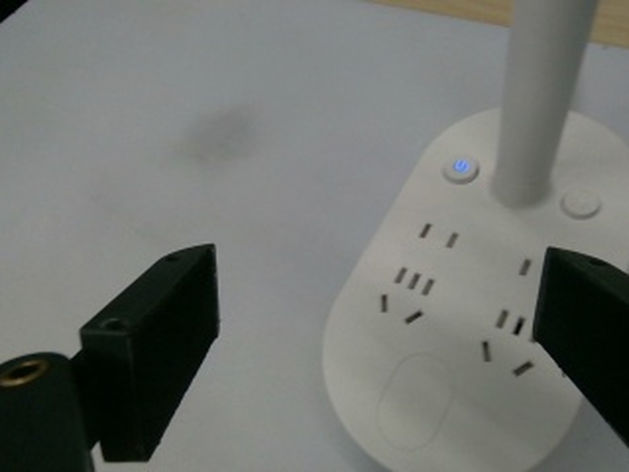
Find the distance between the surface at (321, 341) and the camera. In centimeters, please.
21.0
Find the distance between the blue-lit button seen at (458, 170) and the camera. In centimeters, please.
19.6
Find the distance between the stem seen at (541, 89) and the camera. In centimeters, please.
12.8
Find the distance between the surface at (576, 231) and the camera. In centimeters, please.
16.9
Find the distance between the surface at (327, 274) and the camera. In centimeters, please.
22.7
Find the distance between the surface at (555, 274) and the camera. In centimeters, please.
9.0
